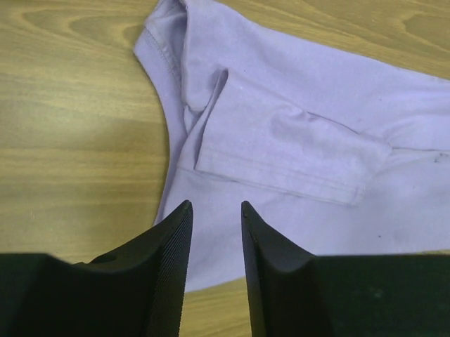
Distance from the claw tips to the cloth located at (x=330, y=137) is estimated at 18.2 centimeters.
